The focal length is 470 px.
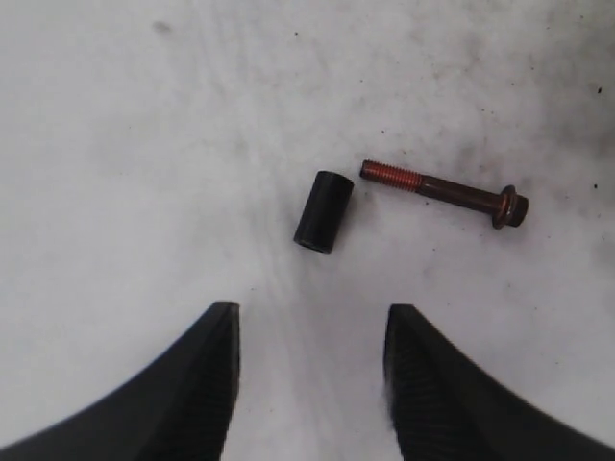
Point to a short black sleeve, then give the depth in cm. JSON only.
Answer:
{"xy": [324, 212], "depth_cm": 20.2}

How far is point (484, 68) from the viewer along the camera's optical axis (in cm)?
23.2

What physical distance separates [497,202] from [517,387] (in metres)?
0.081

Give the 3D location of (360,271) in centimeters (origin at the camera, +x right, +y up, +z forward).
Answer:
(2.4, -2.8, 21.4)

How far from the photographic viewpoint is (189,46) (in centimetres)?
22.7

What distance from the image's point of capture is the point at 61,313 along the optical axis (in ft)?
0.677

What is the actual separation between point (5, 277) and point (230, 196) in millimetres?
102

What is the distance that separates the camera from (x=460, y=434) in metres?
0.070

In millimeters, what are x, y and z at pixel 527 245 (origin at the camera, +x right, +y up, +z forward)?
(100, -16, 219)

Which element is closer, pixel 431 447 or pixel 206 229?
pixel 431 447

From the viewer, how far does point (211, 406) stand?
9.4 cm

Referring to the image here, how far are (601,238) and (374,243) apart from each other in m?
0.105

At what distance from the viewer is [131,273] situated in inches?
8.27

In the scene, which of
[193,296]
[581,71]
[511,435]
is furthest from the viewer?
[581,71]

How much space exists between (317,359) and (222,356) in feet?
0.378

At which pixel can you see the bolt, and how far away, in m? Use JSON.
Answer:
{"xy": [442, 192], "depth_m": 0.211}

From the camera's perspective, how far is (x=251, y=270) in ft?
0.696

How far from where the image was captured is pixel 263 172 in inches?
8.64

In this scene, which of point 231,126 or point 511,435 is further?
point 231,126
